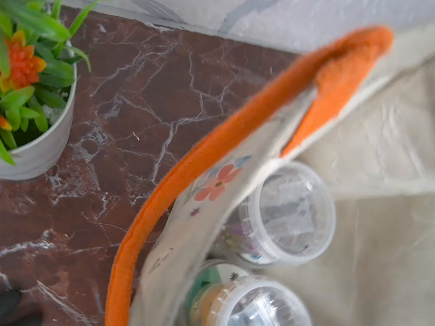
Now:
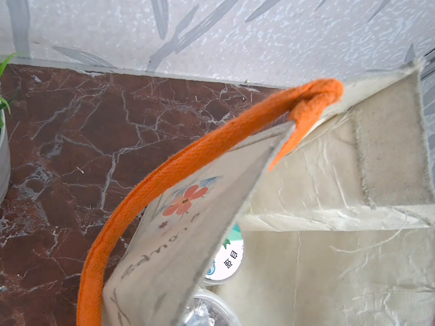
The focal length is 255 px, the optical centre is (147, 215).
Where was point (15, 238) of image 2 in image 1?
[66, 198]
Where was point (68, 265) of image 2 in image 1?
[113, 233]
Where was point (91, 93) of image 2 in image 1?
[156, 51]
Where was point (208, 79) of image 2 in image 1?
[288, 48]
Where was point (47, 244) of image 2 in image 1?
[95, 209]
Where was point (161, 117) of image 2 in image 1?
[229, 87]
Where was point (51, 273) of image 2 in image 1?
[96, 239]
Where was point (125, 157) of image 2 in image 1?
[184, 128]
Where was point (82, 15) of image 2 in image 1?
out of view
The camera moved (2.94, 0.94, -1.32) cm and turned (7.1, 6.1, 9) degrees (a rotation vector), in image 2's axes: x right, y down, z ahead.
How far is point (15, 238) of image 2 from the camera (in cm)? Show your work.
Same point in image 1: (66, 198)
Lens distortion: small
Without the rotation = (66, 198) rotated by (-7.1, -6.1, -9) degrees = (36, 245)
Disparity in x = 36 − 15 = 21 px
Pixels from centre = 36 − 147 = -111 px
Depth = (focal length × move right − pixels from centre × move ahead) ÷ disparity = (255 × 2.94 − (-111) × (-1.32)) ÷ 21 = (749.7 − 146.52) ÷ 21 = 603.18 ÷ 21 = 28.7 cm
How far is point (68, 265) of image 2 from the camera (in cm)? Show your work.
Same point in image 1: (113, 233)
Lens distortion: small
Without the rotation = (113, 233) rotated by (-7.1, -6.1, -9) degrees = (90, 273)
Disparity in x = 90 − 68 = 22 px
Pixels from centre = 90 − 147 = -57 px
Depth = (focal length × move right − pixels from centre × move ahead) ÷ disparity = (255 × 2.94 − (-57) × (-1.32)) ÷ 22 = (749.7 − 75.24) ÷ 22 = 674.46 ÷ 22 = 30.7 cm
